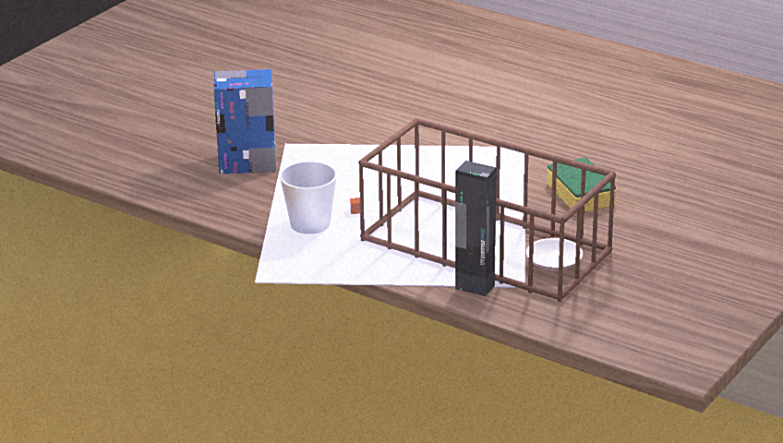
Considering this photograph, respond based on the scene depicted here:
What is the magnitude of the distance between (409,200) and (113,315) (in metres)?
1.245

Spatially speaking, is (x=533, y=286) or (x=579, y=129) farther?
(x=579, y=129)

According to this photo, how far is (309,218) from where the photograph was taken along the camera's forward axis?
3153mm

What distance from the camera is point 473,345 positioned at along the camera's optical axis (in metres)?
4.176

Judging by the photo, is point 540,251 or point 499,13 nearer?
point 540,251

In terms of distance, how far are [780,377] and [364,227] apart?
1136 mm

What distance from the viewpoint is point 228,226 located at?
10.502 ft

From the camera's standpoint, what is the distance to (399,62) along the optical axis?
3718 millimetres

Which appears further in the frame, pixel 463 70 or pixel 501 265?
pixel 463 70

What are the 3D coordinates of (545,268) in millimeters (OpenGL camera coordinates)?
(231, -70, -3045)

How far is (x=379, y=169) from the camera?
10.051 ft

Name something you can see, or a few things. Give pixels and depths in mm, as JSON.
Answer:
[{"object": "bowl", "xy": [550, 254], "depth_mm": 3101}, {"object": "box", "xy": [475, 227], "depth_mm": 2953}]

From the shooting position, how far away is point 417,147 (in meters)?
3.224

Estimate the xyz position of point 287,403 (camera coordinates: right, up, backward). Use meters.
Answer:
(-0.206, -0.361, -4.004)

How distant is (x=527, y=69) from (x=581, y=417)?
0.722 m

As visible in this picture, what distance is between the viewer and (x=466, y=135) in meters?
3.156

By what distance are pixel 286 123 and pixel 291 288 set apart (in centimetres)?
92.7

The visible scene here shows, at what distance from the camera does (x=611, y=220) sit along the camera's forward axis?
3.079 m
